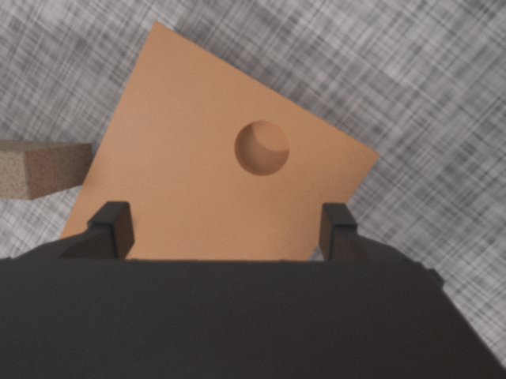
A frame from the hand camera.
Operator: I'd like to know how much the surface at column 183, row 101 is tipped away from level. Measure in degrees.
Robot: 0°
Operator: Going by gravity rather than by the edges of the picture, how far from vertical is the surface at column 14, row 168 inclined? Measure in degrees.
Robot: 90°
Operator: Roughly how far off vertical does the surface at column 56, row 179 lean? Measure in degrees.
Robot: 0°
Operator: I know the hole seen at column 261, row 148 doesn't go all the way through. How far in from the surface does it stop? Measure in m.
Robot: 0.010 m
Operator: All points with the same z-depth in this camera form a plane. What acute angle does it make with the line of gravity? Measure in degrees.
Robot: 75°
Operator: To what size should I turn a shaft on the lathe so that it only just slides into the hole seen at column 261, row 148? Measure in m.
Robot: 0.029 m
